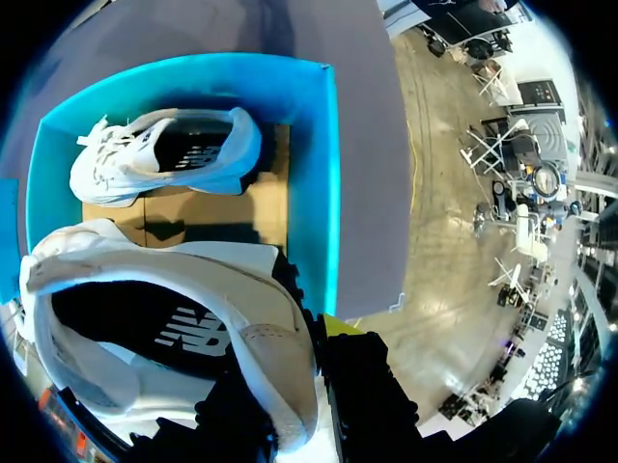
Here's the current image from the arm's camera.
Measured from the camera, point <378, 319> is 1.4 metres away.
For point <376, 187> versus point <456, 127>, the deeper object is point <456, 127>.
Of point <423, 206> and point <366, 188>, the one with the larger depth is point <423, 206>.
